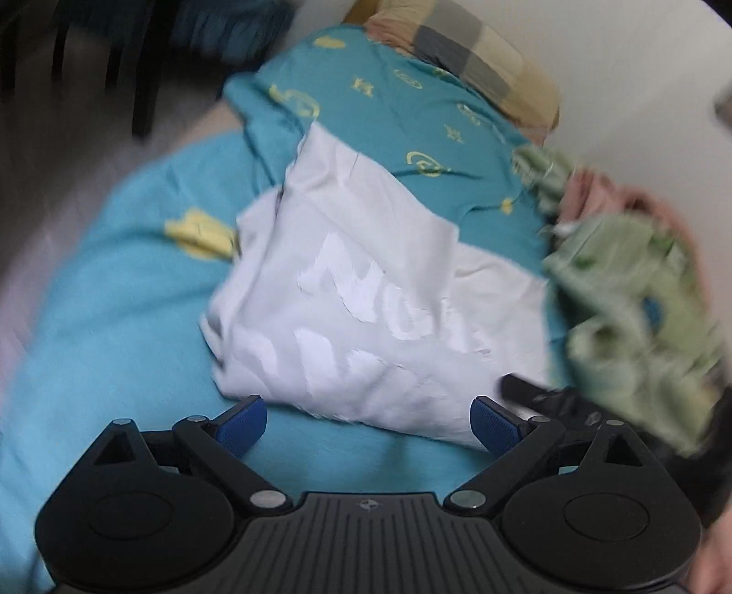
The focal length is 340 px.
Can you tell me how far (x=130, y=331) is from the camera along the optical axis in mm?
170

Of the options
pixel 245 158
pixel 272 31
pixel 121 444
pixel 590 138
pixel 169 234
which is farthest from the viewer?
pixel 590 138

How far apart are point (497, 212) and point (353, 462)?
45.3cm

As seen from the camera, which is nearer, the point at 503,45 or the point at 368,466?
the point at 368,466

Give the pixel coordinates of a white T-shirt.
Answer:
[366, 297]

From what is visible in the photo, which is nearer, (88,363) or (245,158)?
(88,363)

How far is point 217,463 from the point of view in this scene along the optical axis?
0.229 feet

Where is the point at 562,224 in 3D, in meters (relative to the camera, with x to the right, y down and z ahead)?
(0.402, -0.189, 0.608)

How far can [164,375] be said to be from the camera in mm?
170

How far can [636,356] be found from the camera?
398 millimetres

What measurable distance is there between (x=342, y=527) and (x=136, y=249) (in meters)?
0.231

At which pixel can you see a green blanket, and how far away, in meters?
(640,310), 0.399 meters

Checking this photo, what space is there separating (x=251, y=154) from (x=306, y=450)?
0.857ft

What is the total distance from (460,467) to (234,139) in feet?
1.156

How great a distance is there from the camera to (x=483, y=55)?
771 millimetres

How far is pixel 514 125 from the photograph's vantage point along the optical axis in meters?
0.891

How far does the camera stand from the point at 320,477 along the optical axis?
188 mm

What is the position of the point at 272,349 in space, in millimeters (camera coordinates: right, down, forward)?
(-50, 18, 173)

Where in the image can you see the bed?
(115, 320)

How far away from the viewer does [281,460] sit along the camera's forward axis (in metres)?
0.183
